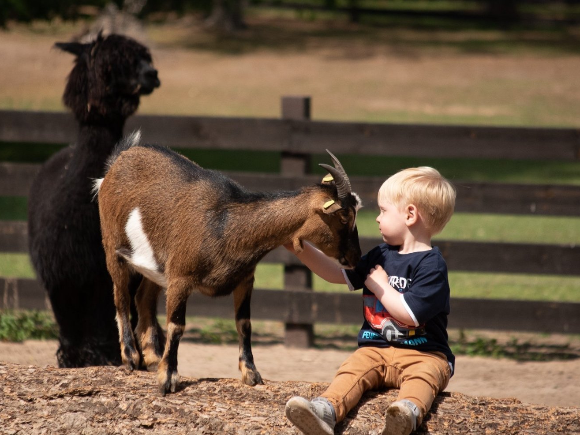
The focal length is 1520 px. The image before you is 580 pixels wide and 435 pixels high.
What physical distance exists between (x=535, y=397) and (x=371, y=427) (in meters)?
4.37

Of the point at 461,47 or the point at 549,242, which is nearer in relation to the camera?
the point at 549,242

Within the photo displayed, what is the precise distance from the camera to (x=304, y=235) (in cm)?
631

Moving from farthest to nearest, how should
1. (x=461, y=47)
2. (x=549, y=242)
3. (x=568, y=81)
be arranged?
1. (x=461, y=47)
2. (x=568, y=81)
3. (x=549, y=242)

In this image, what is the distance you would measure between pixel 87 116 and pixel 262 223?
2.83 meters

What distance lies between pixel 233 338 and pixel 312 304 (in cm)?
114

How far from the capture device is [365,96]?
45.5 meters

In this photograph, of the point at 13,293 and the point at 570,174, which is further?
the point at 570,174

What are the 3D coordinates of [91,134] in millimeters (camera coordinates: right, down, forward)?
(-1166, -486, 8930)

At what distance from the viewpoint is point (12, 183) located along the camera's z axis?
1282 centimetres

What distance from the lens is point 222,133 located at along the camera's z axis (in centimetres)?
1279

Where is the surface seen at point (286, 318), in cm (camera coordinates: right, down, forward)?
(-3, 85, 1275)

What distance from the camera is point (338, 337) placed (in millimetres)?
13910

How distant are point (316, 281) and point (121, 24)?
59.0 ft

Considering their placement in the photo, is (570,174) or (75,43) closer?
(75,43)

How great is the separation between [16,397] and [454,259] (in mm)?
6227

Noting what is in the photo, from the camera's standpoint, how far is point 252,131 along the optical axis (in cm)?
1266

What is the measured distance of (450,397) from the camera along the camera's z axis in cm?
667

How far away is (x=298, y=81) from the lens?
48739 mm

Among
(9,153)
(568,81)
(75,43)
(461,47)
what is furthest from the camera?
(461,47)

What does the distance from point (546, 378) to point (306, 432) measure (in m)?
5.70

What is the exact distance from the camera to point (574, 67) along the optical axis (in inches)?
1966

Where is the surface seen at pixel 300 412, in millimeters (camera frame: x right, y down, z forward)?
(38, 723, 5634)
